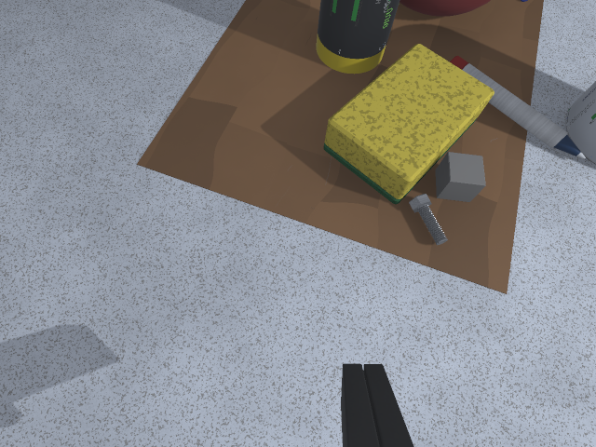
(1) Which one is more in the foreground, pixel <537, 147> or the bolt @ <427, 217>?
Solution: the bolt @ <427, 217>
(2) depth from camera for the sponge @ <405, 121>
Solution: 249 millimeters
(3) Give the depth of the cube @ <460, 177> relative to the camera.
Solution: 244 millimeters
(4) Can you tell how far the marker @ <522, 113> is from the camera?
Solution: 284 millimeters
